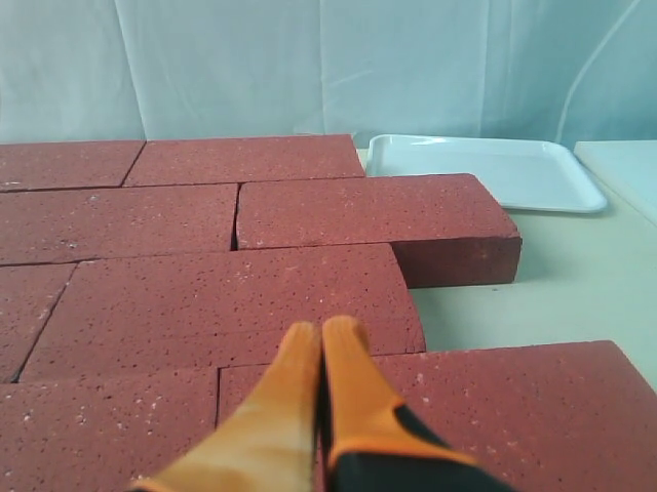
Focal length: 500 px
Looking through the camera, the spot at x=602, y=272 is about 46 cm away.
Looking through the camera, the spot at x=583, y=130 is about 73 cm away.
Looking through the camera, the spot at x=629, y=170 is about 61 cm away.
